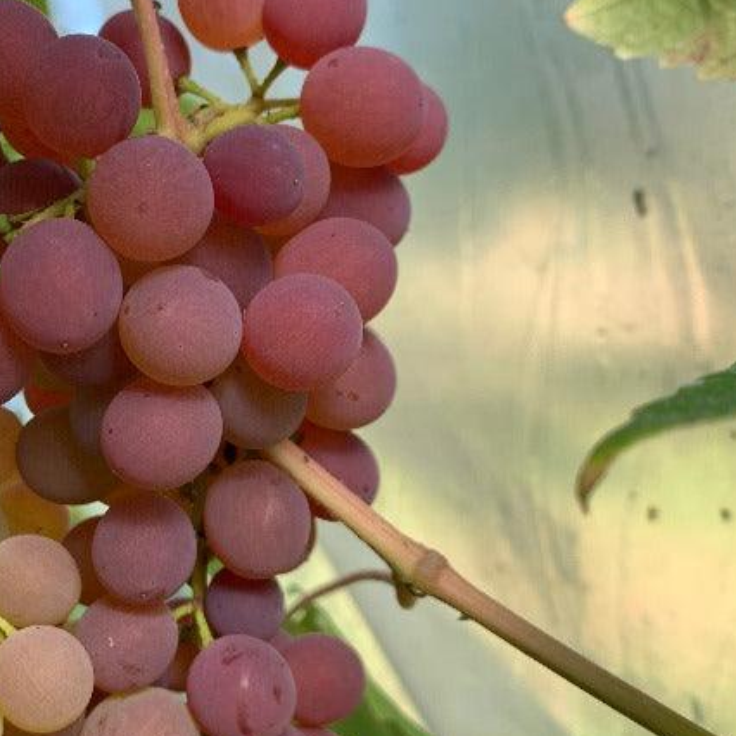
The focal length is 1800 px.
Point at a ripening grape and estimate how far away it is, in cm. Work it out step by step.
Location: (59, 285)
Endpoints: (49, 220), (69, 353)
Span in the image = sqrt((69 - 49)**2 + (353 - 220)**2) = 134 px
Actual span ~ 1.7 cm
Distance = focal length * actual span / span in the image = 1800 * 1.7 / 134 = 22.8 cm
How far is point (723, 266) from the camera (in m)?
0.322
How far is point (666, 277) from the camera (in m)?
0.335
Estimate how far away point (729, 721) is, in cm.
31.3
